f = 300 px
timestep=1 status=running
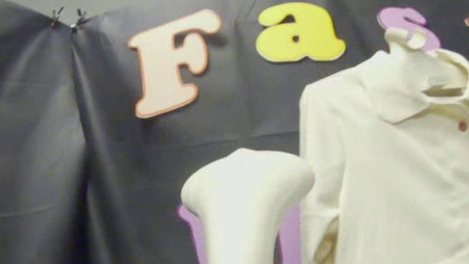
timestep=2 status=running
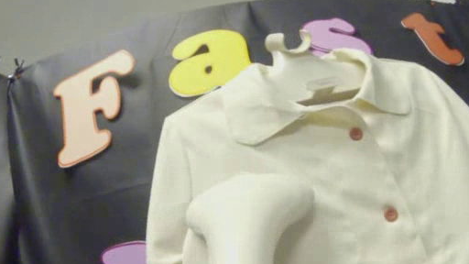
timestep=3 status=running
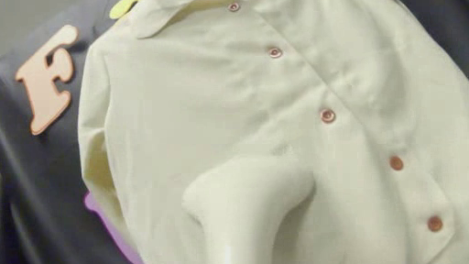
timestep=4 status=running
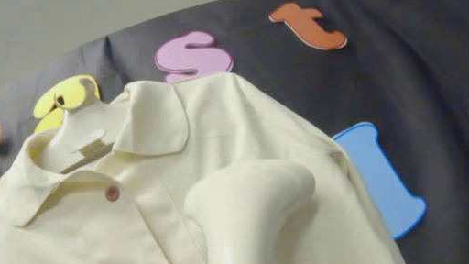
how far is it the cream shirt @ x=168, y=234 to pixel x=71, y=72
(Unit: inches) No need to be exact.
Roughly 31 inches
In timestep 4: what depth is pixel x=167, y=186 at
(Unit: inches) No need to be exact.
Roughly 10 inches
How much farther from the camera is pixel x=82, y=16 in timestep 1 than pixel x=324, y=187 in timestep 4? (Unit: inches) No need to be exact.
25 inches
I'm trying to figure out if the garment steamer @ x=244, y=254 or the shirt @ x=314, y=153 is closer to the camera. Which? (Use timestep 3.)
The garment steamer
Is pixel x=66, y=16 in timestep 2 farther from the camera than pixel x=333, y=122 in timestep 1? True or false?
True
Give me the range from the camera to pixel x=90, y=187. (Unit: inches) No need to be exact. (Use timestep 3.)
Roughly 11 inches
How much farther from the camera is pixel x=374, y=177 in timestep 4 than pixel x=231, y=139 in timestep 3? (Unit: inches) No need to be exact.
12 inches
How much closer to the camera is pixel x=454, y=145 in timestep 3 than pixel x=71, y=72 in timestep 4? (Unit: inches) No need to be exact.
22 inches
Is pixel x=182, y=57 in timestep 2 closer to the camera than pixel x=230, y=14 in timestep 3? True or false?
False
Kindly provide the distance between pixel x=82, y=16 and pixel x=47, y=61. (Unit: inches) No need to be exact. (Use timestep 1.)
Roughly 11 inches
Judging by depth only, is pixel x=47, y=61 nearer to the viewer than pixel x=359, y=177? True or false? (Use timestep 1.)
False
